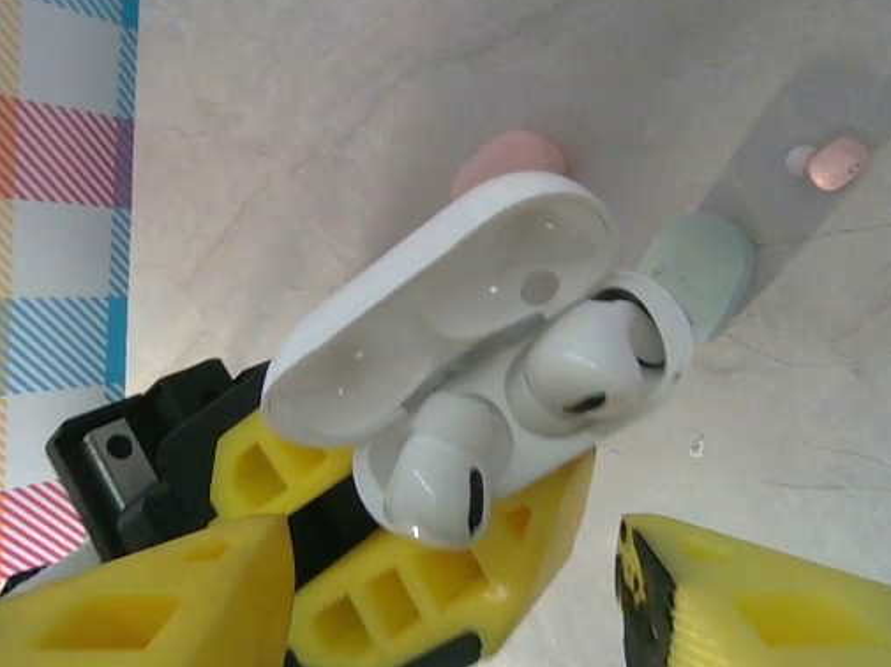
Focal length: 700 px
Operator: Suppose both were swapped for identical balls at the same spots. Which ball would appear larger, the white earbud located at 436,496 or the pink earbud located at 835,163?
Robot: The white earbud.
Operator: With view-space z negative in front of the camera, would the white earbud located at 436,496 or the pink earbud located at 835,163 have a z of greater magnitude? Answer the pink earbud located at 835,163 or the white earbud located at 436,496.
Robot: The pink earbud.
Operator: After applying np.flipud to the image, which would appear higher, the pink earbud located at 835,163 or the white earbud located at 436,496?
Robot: The white earbud.
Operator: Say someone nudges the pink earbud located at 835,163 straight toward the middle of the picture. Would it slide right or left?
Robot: Left.
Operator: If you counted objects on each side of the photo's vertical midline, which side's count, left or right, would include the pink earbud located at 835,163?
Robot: Right.
